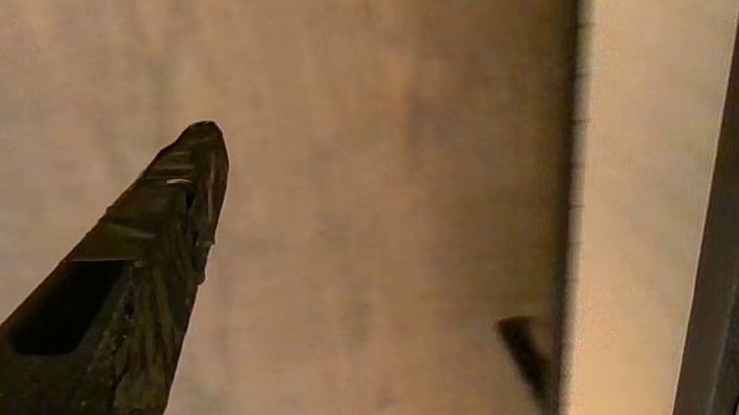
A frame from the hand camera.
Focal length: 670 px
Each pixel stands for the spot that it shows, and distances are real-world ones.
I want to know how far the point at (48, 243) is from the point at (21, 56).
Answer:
10.7cm.
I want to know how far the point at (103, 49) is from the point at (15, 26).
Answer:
4.0cm.
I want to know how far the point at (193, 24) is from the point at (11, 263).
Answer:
17.4cm.
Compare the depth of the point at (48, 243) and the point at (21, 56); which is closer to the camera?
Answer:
The point at (21, 56).
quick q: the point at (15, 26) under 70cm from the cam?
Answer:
Yes.
